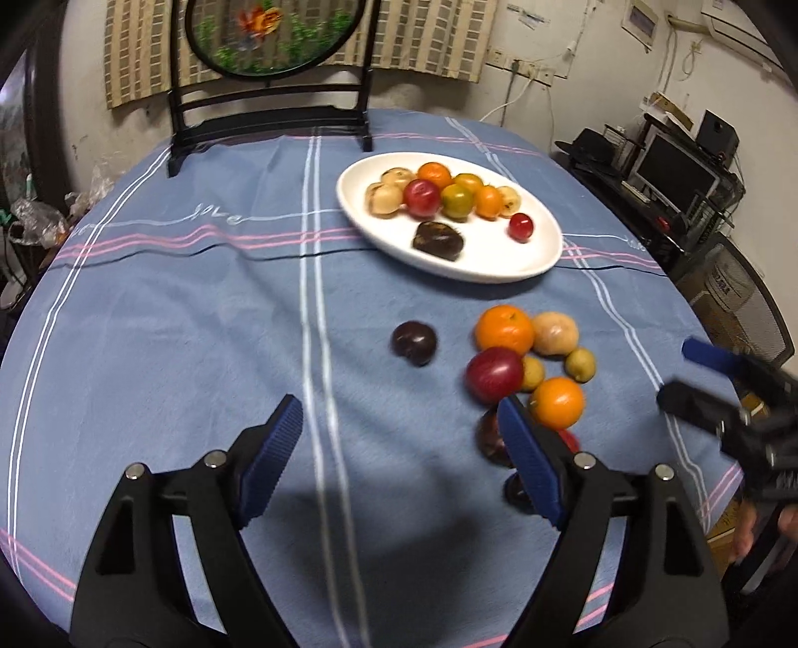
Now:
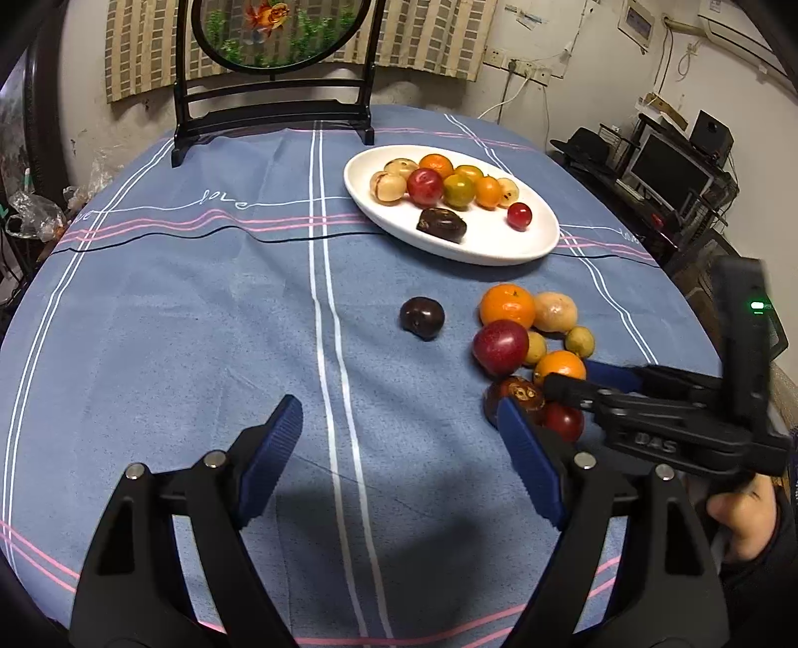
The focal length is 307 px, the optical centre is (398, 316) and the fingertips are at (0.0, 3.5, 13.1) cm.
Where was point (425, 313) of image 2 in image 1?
[416, 340]
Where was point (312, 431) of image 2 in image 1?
[301, 459]
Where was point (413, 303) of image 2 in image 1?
[404, 329]
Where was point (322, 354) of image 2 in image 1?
[310, 383]
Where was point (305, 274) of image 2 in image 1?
[295, 295]
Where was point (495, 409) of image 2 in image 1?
[487, 441]
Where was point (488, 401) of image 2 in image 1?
[481, 432]
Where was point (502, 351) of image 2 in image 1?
[496, 381]
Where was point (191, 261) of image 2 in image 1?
[182, 281]
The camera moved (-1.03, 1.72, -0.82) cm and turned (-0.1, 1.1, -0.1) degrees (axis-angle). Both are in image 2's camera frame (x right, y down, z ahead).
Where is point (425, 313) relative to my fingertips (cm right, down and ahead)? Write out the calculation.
Match in image 1: (416, 340)
Lens distortion: small
With the camera's turn undone = (416, 340) rotated by (0.1, -1.1, 0.1) degrees = (410, 339)
Disparity in y = 339 - 313 = 26 px
Pixels from centre = 339 - 316 = 23 px
Depth = (focal length * move down - pixels from centre * move ahead) / disparity = (307 * 1.72 - 23 * (-0.82)) / 26 = (528.04 - (-18.86)) / 26 = 546.9 / 26 = 21.0 cm
Right of the camera = (x - centre x) * depth / focal length = (425 - 398) * 21.0 / 307 = 1.8 cm
Down from the camera = (y - centre y) * depth / focal length = (313 - 316) * 21.0 / 307 = -0.2 cm
Offset = (right, down, depth) - fingertips = (1.8, -0.2, 21.0) - (0.0, 3.5, 13.1) = (1.8, -3.7, 7.9) cm
Between the fingers? no
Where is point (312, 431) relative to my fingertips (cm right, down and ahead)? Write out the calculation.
Match in image 1: (301, 459)
Lens distortion: too large to triangulate
Depth by eye: about 16.4 cm
Right of the camera: about -5.0 cm
Down from the camera: about 6.7 cm
Offset = (right, down, depth) - fingertips = (-5.0, 6.7, 16.4) - (0.0, 3.5, 13.1) = (-5.0, 3.2, 3.3) cm
Between the fingers? no
